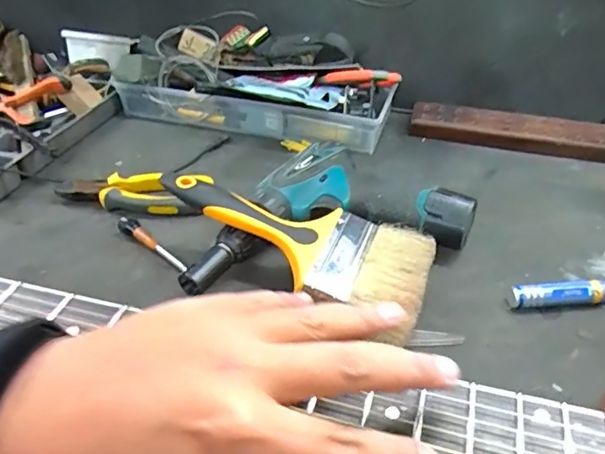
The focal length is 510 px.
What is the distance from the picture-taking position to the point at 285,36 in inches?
25.63

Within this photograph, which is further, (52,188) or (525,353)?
(52,188)

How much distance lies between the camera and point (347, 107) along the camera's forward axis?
23.63 inches

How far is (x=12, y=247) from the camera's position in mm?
492

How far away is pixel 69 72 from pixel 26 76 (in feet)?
0.289

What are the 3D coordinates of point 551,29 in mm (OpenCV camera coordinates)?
(277, -219, 561)

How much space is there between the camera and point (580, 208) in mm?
513

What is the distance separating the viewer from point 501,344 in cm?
39.0

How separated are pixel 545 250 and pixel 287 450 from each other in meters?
0.374

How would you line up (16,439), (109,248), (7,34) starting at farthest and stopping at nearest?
(7,34)
(109,248)
(16,439)

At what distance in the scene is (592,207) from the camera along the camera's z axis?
1.695 feet

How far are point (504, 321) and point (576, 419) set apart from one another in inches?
7.72

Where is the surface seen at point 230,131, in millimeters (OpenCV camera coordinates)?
(-89, -117, 637)

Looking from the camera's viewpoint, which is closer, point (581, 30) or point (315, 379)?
point (315, 379)

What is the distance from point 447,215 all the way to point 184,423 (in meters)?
0.326

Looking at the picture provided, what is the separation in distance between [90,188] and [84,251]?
0.258 ft

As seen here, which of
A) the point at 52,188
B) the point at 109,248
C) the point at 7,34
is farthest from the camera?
the point at 7,34

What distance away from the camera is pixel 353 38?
24.37 inches

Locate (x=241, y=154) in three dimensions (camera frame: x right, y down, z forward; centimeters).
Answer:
(-7.0, -8.4, 60.1)

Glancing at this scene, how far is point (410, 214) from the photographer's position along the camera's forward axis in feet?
1.471

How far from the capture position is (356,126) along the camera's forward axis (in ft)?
1.919

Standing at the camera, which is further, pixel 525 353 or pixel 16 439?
pixel 525 353

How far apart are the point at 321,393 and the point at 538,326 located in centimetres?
27.9
